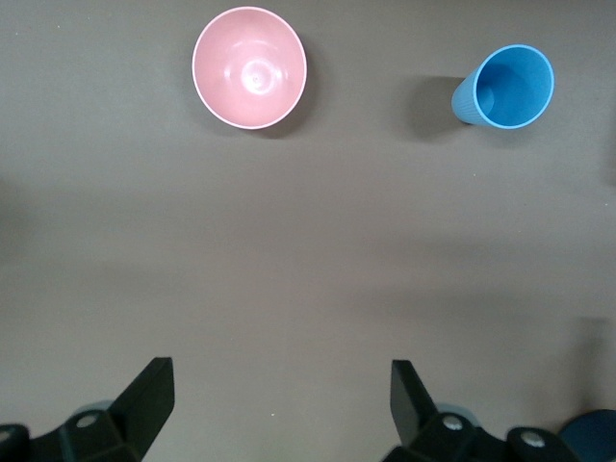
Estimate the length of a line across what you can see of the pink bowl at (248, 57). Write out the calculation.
Physical size: about 13.5 cm
Edges: (192, 67), (306, 67)
Size in the image = 306 - 192 = 114 px
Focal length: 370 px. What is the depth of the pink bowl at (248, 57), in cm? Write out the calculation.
Depth = focal length * physical size / size in the image = 370 * 13.5 / 114 = 43.8 cm
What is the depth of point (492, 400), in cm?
57.5
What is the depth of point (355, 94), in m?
0.488
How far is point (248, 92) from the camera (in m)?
0.481
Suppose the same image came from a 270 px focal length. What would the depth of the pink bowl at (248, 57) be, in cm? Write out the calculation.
Depth = focal length * physical size / size in the image = 270 * 13.5 / 114 = 32.0 cm
